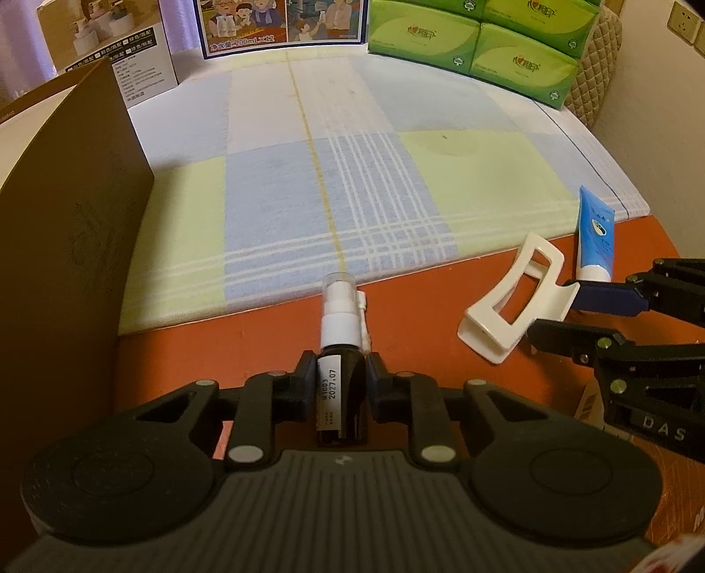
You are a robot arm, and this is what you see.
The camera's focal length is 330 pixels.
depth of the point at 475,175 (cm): 24.4
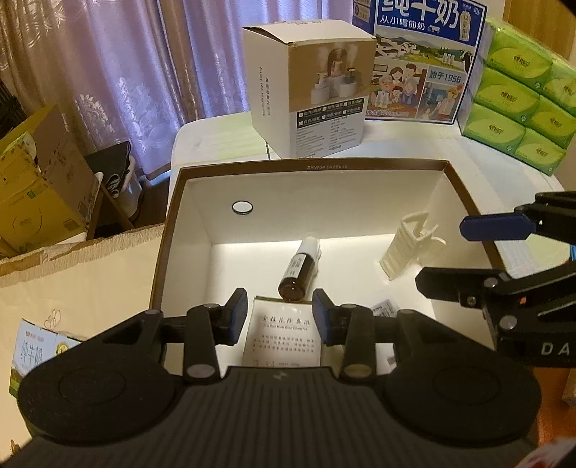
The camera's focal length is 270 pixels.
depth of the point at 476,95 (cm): 35.1
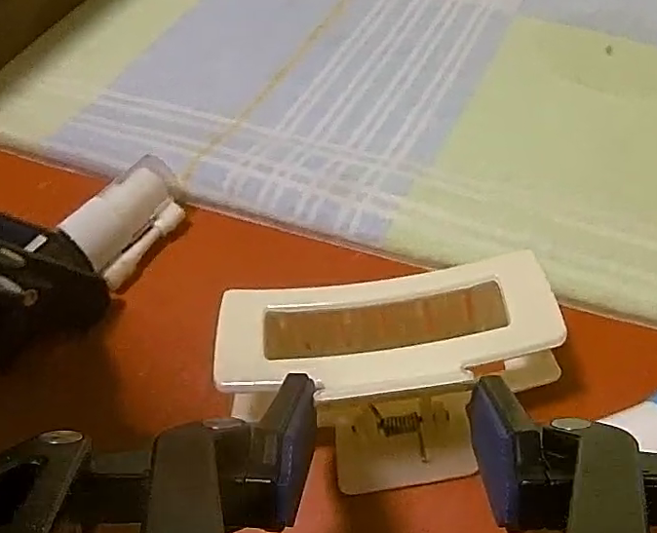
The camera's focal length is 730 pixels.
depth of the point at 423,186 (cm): 23.7
